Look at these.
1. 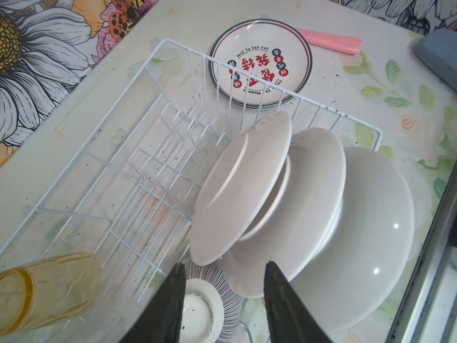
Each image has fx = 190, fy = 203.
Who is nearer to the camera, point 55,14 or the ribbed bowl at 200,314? ribbed bowl at 200,314
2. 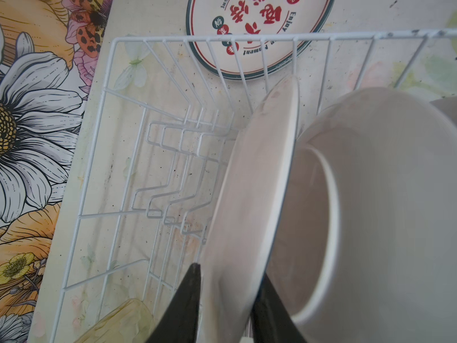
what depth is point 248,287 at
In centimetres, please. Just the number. 6.4
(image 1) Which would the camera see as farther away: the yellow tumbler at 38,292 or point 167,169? point 167,169
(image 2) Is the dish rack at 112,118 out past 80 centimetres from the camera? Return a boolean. False
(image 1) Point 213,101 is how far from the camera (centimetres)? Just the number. 38.7
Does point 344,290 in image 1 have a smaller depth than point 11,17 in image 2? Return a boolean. True
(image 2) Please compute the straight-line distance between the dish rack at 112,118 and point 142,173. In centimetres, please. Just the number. 13.0
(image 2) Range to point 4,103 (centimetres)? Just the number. 32.1
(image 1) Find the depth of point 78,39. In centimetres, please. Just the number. 40.6
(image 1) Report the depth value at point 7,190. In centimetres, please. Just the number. 37.3
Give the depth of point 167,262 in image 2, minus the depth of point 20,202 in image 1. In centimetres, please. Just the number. -5.1
